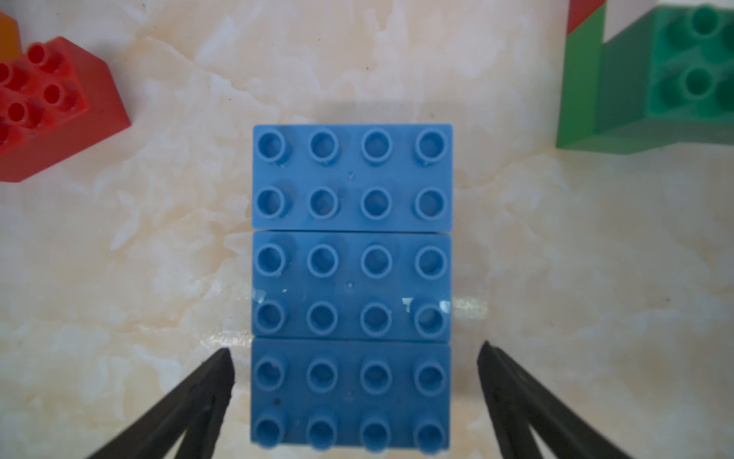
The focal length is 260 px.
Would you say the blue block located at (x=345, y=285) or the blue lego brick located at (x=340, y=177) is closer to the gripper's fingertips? The blue block
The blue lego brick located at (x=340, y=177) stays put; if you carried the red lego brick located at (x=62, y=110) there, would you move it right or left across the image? Right
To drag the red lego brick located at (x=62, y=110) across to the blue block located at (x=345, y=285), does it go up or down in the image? Down
